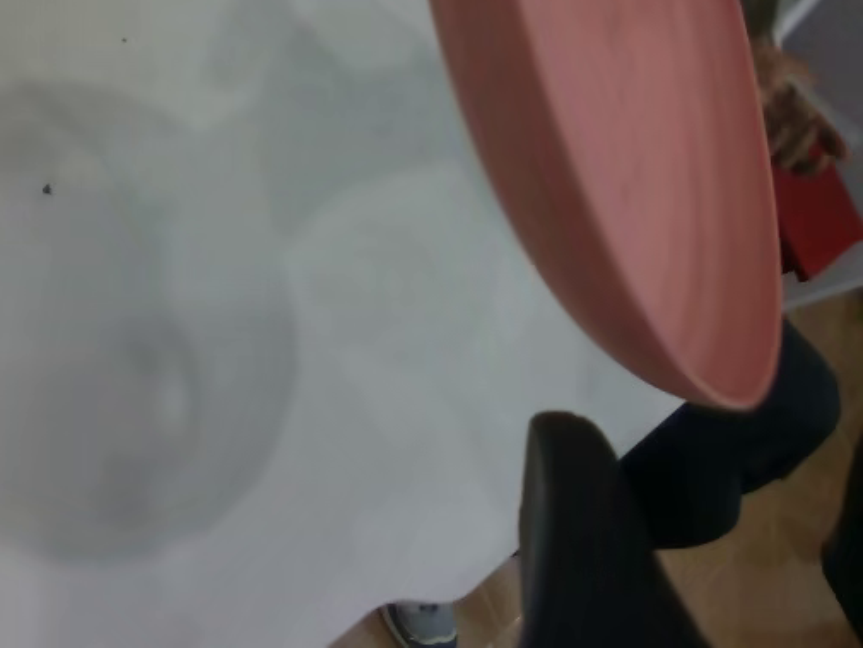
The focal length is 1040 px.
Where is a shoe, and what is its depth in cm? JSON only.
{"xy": [431, 621], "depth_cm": 159.2}
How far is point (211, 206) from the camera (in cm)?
51.9
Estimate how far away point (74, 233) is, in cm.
46.7
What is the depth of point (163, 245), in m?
0.49
